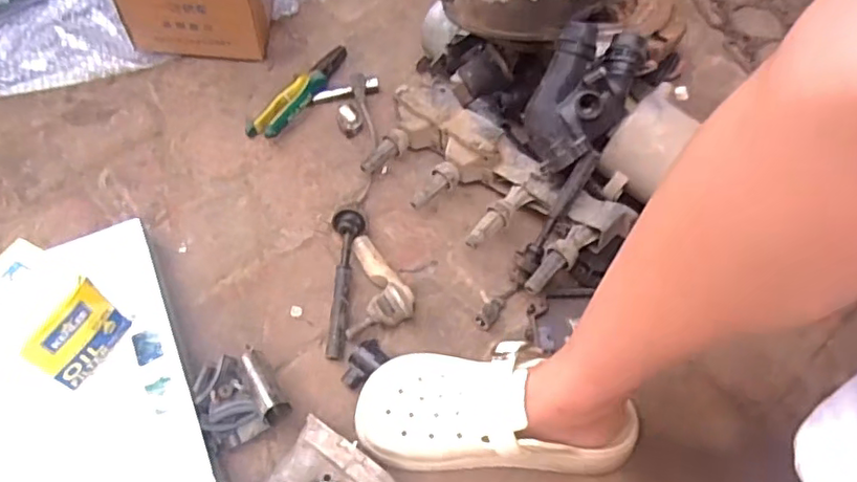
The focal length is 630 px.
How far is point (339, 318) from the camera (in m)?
0.653
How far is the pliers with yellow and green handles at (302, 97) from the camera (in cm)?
82.7
